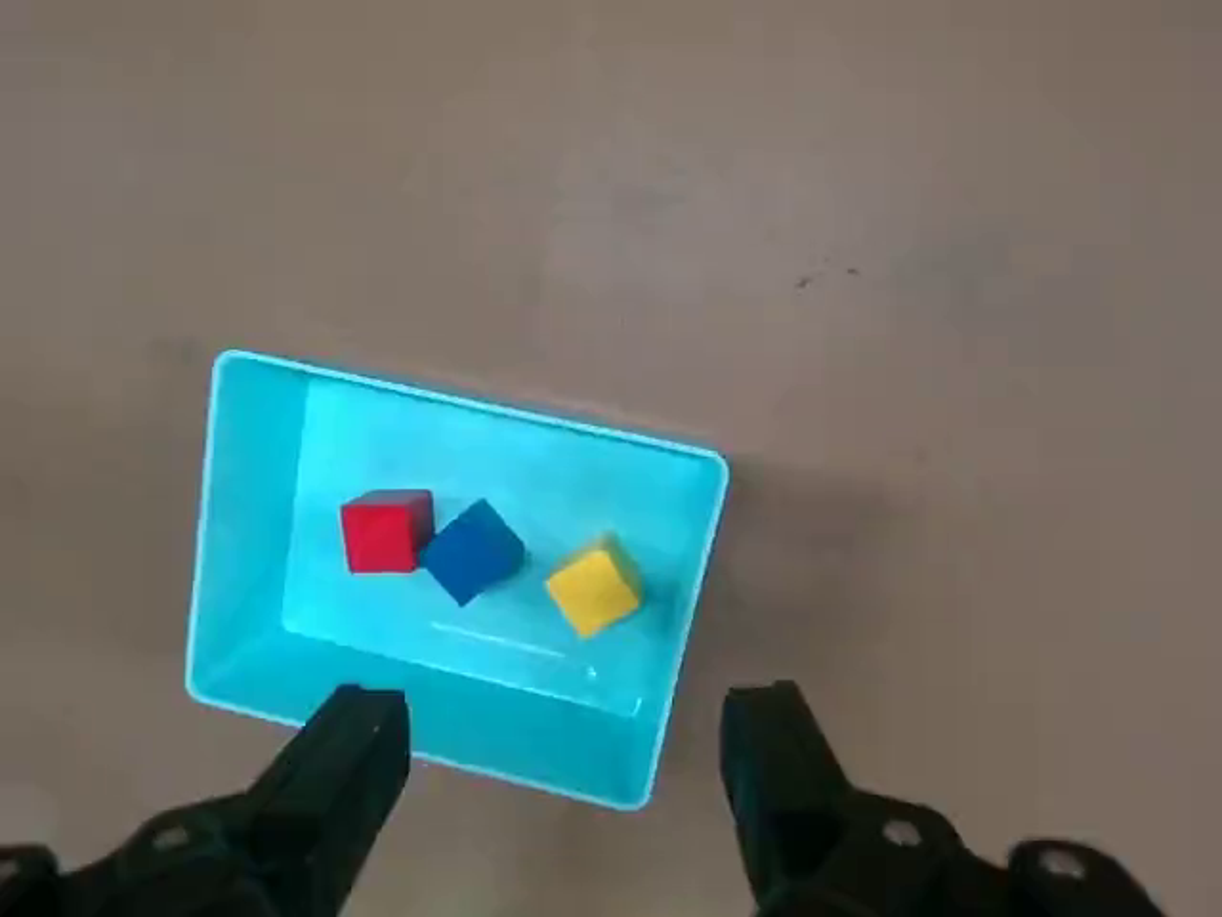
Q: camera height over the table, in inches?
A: approx. 20.6 inches
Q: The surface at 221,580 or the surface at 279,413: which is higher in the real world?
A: the surface at 221,580
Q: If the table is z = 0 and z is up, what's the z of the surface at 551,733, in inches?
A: approx. 1.8 inches
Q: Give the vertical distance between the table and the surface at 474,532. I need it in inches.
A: approx. 1.9 inches
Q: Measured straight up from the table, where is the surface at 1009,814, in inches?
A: approx. 0.0 inches
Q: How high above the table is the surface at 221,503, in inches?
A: approx. 3.1 inches
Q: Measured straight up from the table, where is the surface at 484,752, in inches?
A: approx. 3.3 inches
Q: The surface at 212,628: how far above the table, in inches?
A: approx. 3.0 inches
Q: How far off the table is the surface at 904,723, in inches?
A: approx. 0.0 inches
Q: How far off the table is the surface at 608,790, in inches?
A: approx. 3.7 inches
